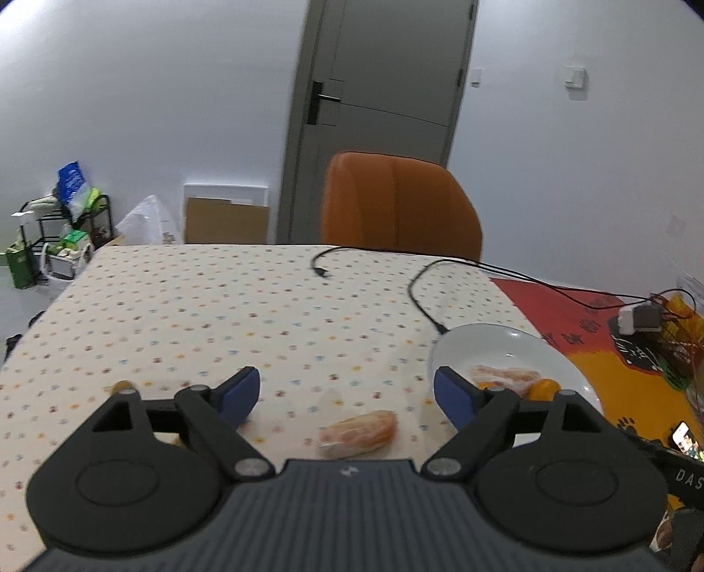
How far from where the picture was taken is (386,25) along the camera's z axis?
1243 mm

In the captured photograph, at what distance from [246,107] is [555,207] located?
1.44 m

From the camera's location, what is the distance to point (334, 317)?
39.5 centimetres

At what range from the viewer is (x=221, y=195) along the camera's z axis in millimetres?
1561

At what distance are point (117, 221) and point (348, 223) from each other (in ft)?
5.30

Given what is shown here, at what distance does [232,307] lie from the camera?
14.90 inches

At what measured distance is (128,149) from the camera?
1.32 m

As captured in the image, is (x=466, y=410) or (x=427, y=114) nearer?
(x=466, y=410)

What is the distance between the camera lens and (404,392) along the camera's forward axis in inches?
12.07

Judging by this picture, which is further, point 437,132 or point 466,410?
point 437,132

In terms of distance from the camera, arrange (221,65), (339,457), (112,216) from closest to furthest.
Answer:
(339,457) < (221,65) < (112,216)

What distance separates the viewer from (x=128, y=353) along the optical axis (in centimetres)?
27.9

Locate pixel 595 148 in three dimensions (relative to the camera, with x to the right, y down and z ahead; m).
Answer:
(0.783, -0.464, 0.745)

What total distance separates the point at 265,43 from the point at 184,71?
421mm

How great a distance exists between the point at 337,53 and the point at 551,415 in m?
1.73

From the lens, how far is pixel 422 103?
150.2 centimetres

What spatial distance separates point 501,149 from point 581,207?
0.54 meters

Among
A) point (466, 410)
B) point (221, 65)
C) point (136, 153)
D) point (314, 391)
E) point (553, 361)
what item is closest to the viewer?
point (466, 410)

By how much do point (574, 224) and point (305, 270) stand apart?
36.28 inches

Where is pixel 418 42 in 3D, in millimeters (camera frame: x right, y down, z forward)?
(363, -1317, 1309)

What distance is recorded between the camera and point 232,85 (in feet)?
4.25

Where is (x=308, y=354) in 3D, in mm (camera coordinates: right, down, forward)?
(-42, 62, 334)

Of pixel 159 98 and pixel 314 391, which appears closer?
pixel 314 391
